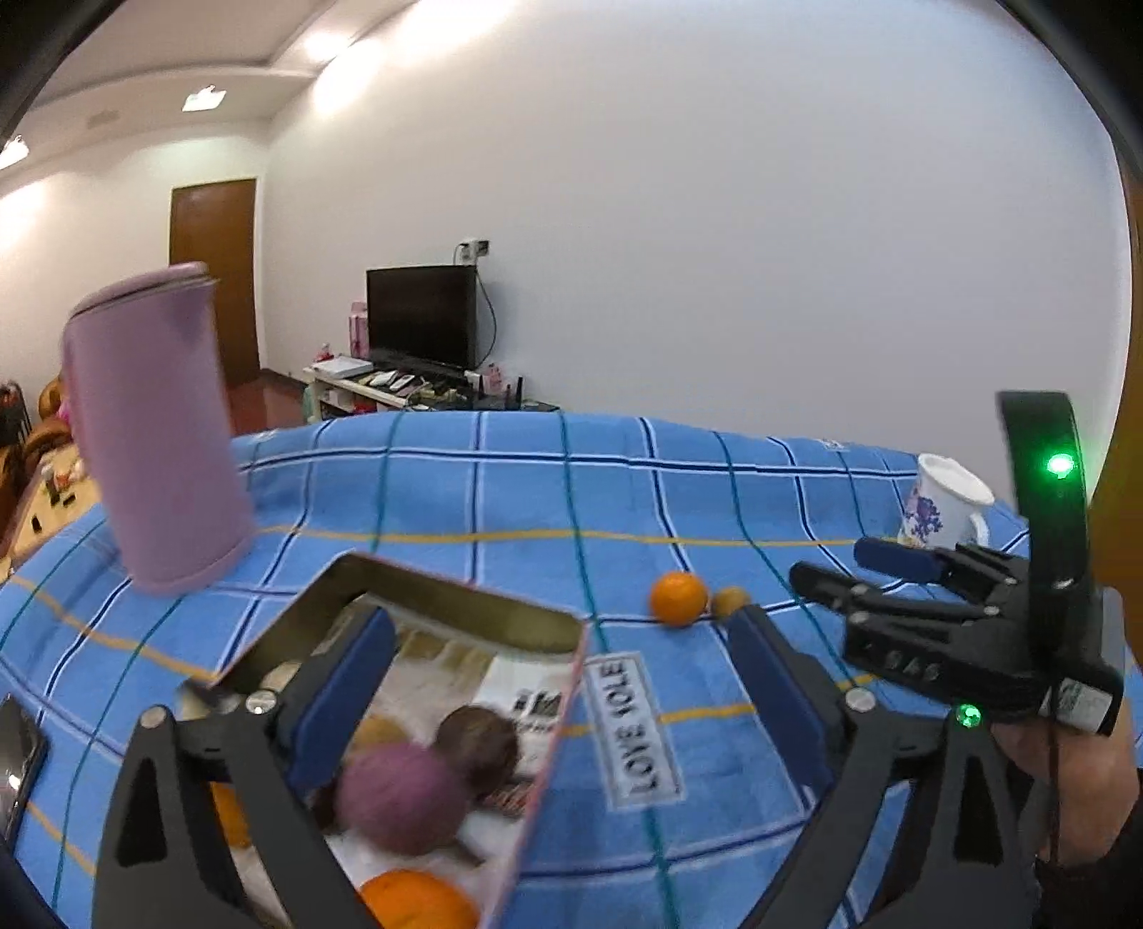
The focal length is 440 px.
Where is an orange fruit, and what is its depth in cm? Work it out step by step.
Location: (680, 598)
Endpoints: (663, 622), (694, 575)
Span in pixels = √((694 − 663)² + (622 − 575)²) = 56 px
Physical span ≈ 3.6 cm
Distance from the camera = focal length × physical span / span in pixels = 440 × 3.6 / 56 = 28.3 cm
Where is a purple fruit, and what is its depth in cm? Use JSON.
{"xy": [398, 795], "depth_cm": 11.3}
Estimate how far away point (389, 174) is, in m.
1.760
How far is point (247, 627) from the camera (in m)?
0.220
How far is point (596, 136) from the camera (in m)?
1.187
